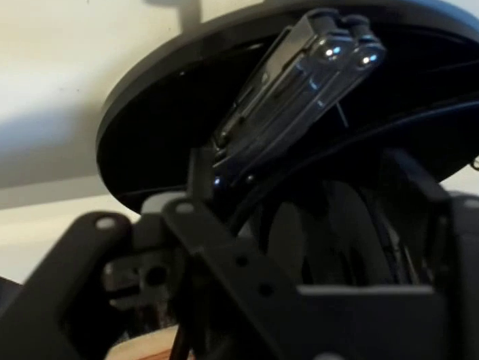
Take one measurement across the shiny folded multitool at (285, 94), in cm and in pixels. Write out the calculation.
Physical span ≈ 3.0 cm
Endpoints: (260, 67), (313, 124)
Span in the image = √((313 - 260)² + (124 - 67)²) = 78 px
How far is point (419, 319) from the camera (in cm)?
8.9
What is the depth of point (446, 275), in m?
0.104
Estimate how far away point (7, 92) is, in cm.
21.5
